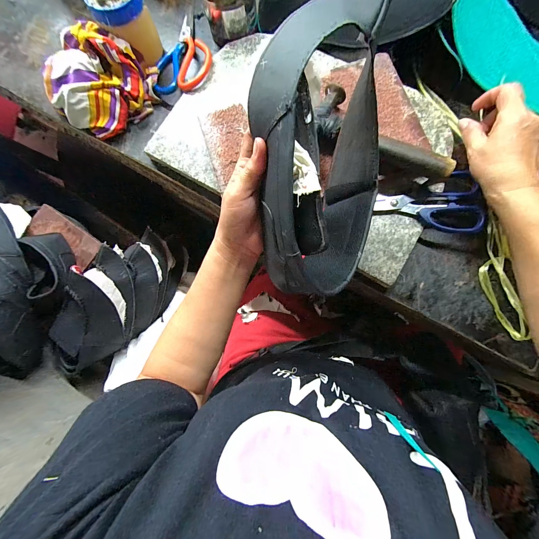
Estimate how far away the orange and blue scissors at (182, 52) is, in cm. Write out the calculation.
Opposite edges: (193, 21), (154, 91)
True size across the line of sight ≈ 13.0 cm
Size in the image = √((193 − 154)² + (91 − 21)²) = 80 px
Focal length ≈ 250 px
Distance from the camera = focal length × true size ÷ size in the image = 250 × 13.0 ÷ 80 = 40.6 cm
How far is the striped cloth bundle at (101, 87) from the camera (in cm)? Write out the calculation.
Opposite edges: (60, 33), (151, 112)
True size across the line of sight ≈ 18.9 cm
Size in the image = √((151 − 60)² + (112 − 33)²) = 121 px
Distance from the camera = focal length × true size ÷ size in the image = 250 × 18.9 ÷ 121 = 39.0 cm
